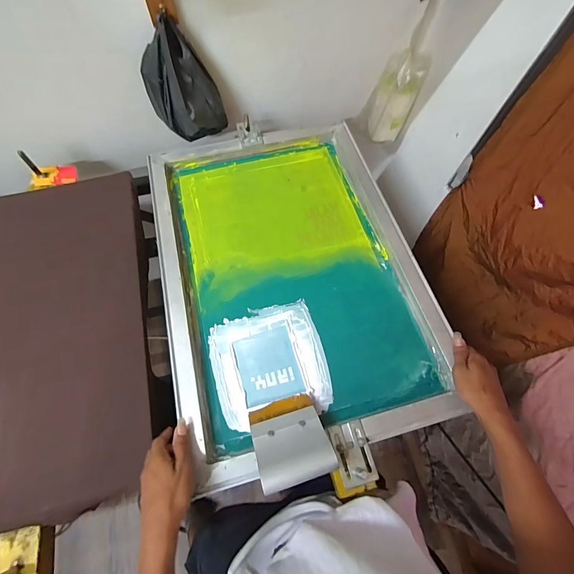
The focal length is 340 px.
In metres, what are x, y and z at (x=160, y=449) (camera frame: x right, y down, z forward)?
(-0.175, 0.222, 0.471)

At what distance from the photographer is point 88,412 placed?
54.9 cm

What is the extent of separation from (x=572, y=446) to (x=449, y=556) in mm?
882

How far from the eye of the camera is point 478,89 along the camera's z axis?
26.85 inches

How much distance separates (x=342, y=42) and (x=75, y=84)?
66.3 cm

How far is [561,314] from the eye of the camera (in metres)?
0.619

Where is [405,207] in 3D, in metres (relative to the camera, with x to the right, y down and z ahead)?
(0.372, -0.255, 1.053)

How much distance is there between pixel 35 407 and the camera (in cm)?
53.1

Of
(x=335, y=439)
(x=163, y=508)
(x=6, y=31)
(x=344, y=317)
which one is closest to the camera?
(x=163, y=508)

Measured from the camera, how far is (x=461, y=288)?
87.6 centimetres

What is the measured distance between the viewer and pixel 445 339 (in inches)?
22.69

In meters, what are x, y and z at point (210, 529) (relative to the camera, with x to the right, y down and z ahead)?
(-0.161, 0.504, 0.728)

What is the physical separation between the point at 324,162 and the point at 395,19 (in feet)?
1.139

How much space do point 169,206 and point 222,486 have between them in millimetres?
510

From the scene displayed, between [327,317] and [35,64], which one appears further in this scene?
[35,64]

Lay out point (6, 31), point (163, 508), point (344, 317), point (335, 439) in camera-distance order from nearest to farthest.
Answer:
point (163, 508)
point (335, 439)
point (344, 317)
point (6, 31)

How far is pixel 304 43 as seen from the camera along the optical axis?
74.6cm

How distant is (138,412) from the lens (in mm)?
606

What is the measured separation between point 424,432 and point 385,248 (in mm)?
782

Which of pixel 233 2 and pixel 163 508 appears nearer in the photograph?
pixel 163 508

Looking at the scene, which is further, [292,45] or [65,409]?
[292,45]

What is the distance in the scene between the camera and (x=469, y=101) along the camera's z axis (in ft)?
2.345

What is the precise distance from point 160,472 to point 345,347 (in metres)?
0.331
